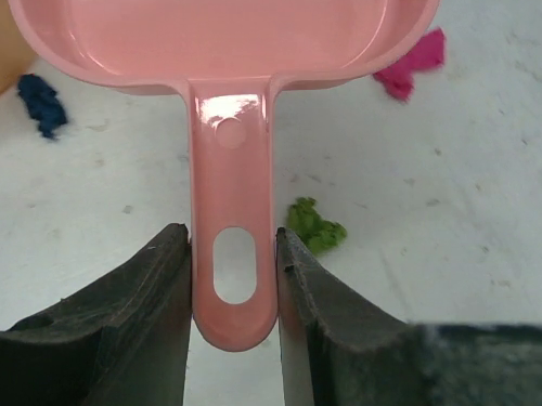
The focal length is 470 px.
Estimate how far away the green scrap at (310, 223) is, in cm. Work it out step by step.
Real span: about 4.5 cm
Edge pixels: (292, 205), (334, 247)
Apparent span = sqrt((334 - 292)^2 + (247 - 205)^2) = 59 px
Depth = focal length * real span / apparent span = 470 * 4.5 / 59 = 35.8 cm
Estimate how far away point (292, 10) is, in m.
0.157
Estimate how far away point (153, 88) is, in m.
0.136
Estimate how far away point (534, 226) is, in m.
0.375
